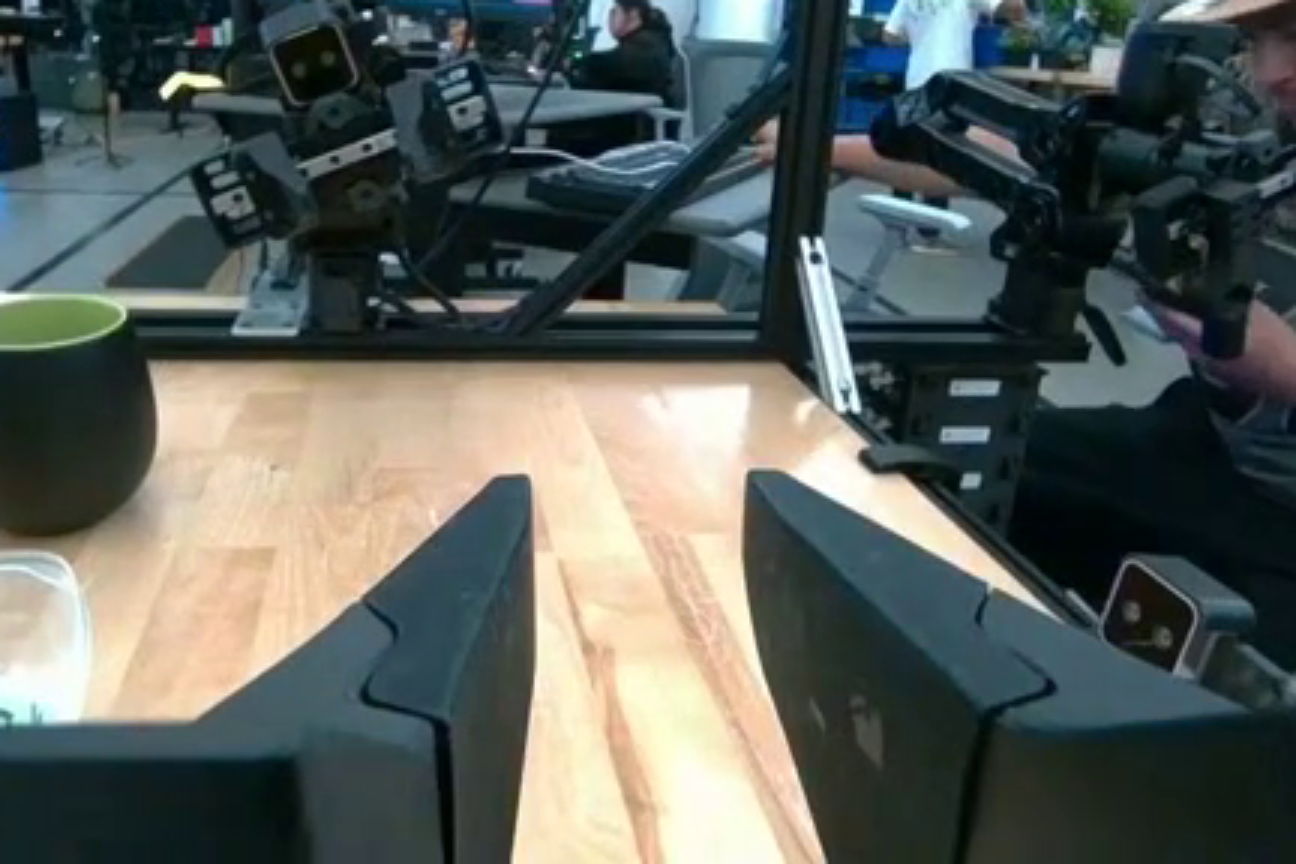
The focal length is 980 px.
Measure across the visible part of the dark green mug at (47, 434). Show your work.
True size ≈ 11.9 cm
Opposite edges: (17, 302), (69, 530)
Size in pixels = √((69 − 17)² + (530 − 302)²) = 234 px
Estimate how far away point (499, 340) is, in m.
0.782
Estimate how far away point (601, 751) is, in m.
0.361
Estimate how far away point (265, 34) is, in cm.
56.3
